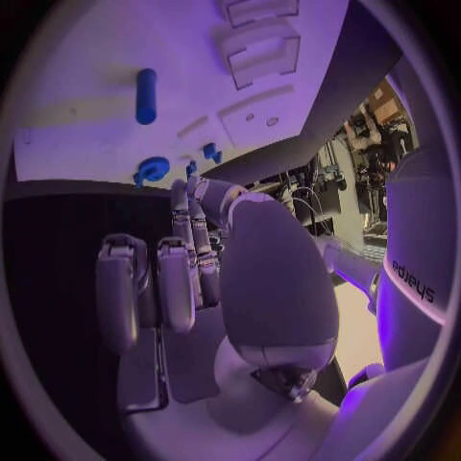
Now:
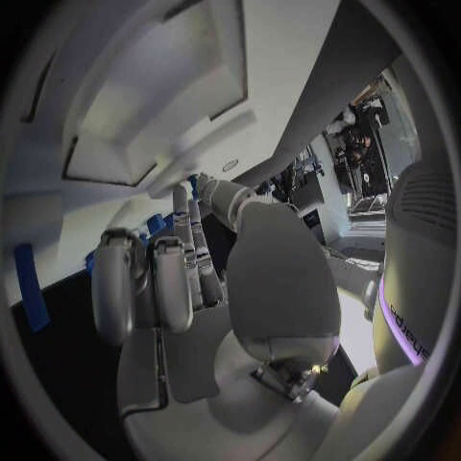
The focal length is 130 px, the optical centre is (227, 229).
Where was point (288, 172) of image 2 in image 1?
[310, 168]
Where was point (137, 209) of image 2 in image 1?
[205, 128]
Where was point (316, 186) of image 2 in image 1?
[335, 196]
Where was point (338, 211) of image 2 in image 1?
[354, 229]
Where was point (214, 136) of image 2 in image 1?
[271, 92]
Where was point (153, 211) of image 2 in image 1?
[211, 139]
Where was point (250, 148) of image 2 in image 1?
[286, 114]
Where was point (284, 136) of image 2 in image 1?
[310, 117]
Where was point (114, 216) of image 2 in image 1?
[190, 123]
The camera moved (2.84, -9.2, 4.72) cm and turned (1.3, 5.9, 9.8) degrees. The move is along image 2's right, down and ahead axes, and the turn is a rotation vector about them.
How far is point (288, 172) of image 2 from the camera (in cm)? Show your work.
Same point in image 1: (310, 168)
Lens distortion: too large to triangulate
Depth by eye ≈ 60.8 cm
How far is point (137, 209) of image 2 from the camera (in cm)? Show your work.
Same point in image 1: (205, 128)
Lens distortion: too large to triangulate
Depth by eye ≈ 12.3 cm
